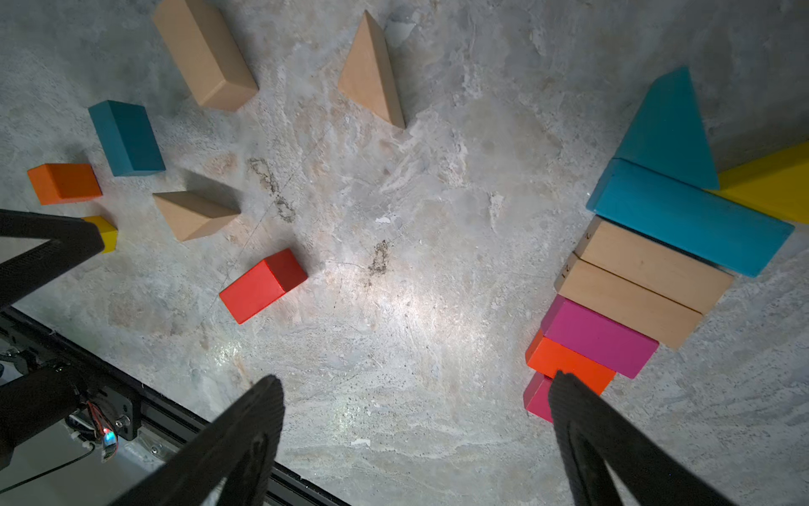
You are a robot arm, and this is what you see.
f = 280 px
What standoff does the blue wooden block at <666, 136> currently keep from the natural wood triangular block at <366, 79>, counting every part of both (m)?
0.123 m

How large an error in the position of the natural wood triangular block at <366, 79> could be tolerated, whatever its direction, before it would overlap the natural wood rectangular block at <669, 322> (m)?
0.128 m

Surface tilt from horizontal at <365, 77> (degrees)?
5°

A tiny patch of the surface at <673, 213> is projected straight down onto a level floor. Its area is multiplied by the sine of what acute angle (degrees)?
78°

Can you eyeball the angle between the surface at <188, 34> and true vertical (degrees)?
84°

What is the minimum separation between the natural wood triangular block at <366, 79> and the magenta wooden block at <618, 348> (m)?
0.142 m

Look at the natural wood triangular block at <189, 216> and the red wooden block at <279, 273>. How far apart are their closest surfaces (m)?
0.042 m

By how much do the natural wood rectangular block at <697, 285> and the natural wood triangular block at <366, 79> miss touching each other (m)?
0.127 m

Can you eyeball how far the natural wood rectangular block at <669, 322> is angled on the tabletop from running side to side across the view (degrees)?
22°

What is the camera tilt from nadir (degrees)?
20°

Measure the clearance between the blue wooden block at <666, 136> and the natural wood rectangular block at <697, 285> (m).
0.031 m

